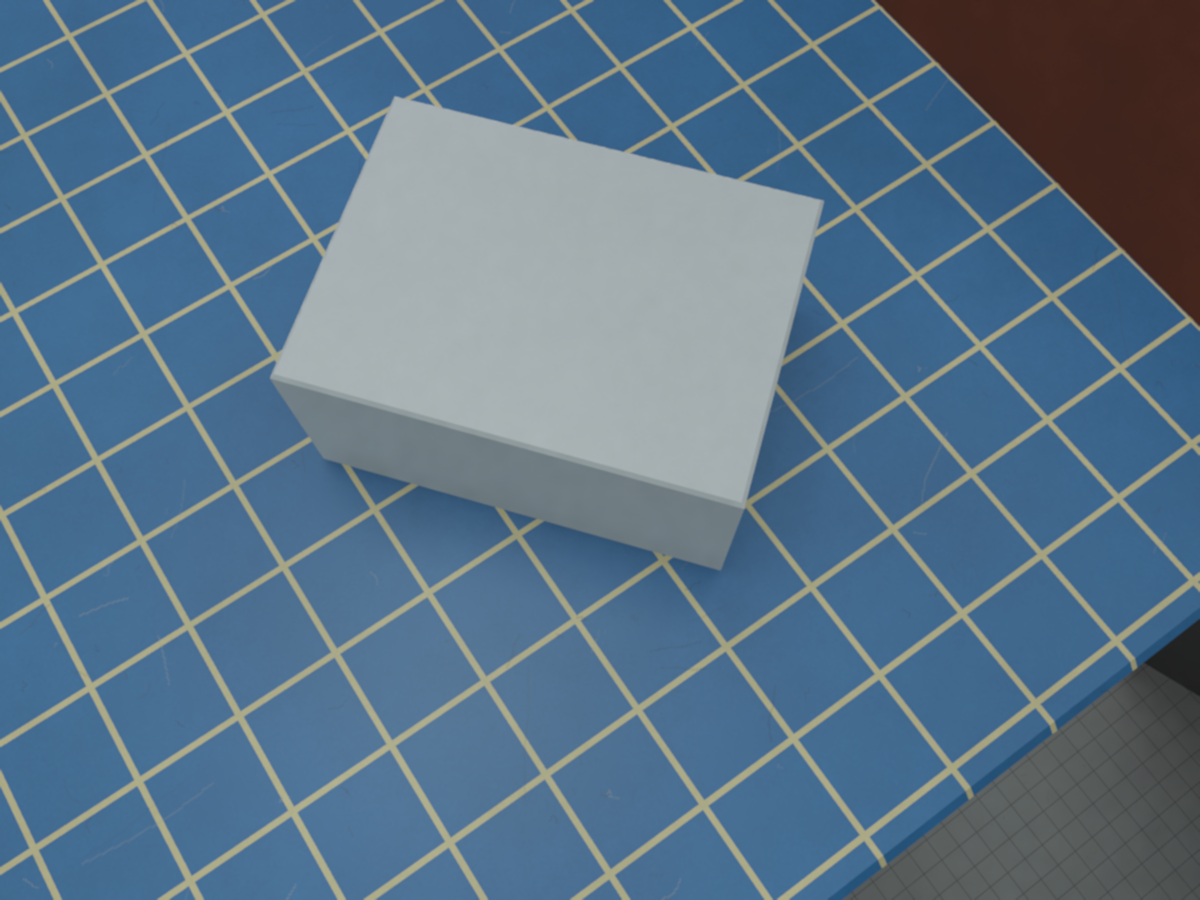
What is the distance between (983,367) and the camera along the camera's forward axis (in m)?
0.261

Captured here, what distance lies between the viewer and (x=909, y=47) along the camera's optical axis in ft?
0.968

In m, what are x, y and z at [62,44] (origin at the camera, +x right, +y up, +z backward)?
(-0.145, 0.109, -0.296)

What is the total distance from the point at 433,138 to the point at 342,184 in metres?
0.058

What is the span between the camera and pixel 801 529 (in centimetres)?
24.7

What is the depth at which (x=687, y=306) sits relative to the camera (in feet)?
0.708

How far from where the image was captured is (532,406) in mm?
208

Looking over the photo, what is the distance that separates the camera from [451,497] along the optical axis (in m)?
0.250

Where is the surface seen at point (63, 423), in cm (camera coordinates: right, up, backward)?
(-12.5, 0.6, -25.6)

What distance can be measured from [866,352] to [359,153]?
13.8cm

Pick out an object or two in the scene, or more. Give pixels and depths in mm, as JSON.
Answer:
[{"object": "box", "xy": [551, 329], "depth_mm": 214}]

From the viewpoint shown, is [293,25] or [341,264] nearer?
[341,264]

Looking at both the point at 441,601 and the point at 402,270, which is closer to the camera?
the point at 402,270

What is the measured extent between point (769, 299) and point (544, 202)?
50 mm

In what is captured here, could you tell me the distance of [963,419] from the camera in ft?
0.840

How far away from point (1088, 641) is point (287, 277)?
20.3 cm

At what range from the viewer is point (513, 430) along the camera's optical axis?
206mm
